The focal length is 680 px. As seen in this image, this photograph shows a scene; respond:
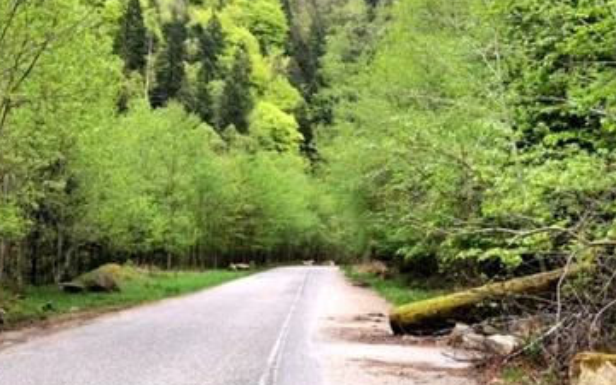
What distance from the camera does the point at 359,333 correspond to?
17.2 meters

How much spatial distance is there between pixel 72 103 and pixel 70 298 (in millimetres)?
9252

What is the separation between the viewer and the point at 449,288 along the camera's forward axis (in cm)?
2647

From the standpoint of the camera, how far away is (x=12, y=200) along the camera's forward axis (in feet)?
62.2

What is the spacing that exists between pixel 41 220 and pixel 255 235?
38510mm

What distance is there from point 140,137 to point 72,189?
430 inches

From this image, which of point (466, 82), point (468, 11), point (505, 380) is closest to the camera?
point (505, 380)

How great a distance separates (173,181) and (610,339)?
3513cm

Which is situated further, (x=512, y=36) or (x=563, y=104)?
(x=512, y=36)

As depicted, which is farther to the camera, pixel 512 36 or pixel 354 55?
pixel 354 55

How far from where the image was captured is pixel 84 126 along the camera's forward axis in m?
17.7

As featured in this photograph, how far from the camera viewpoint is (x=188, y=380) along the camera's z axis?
33.4 feet

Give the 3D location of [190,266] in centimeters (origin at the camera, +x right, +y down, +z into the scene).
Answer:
(-1000, 621, 5719)

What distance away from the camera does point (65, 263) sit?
2901 centimetres

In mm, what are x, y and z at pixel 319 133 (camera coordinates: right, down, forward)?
(619, -3507, 40352)

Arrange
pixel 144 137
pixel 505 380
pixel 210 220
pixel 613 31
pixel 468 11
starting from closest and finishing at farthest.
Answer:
1. pixel 613 31
2. pixel 505 380
3. pixel 468 11
4. pixel 144 137
5. pixel 210 220

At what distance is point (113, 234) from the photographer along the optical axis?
2902 cm

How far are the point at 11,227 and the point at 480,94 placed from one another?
1216 centimetres

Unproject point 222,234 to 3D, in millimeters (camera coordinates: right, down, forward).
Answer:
(-7404, 3537, 58263)

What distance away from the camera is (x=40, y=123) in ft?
58.7

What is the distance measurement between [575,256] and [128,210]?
69.4ft

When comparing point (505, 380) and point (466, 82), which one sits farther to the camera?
point (466, 82)

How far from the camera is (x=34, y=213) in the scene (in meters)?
25.8
